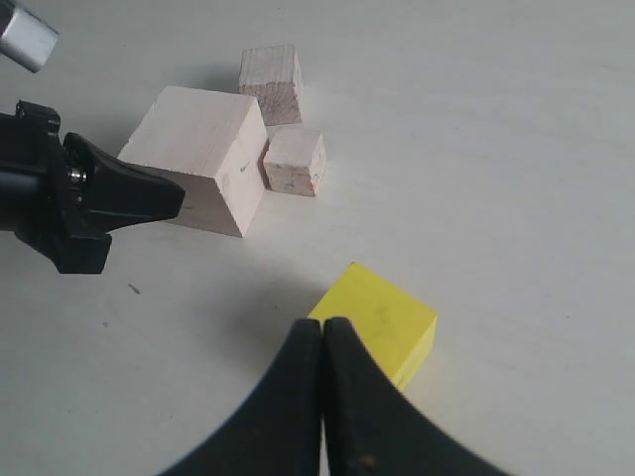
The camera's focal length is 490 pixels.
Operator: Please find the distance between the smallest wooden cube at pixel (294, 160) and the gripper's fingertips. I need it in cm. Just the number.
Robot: 27.4
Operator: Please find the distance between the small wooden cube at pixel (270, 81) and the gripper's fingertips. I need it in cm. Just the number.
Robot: 33.7
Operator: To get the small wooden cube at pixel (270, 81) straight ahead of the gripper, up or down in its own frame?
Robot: up
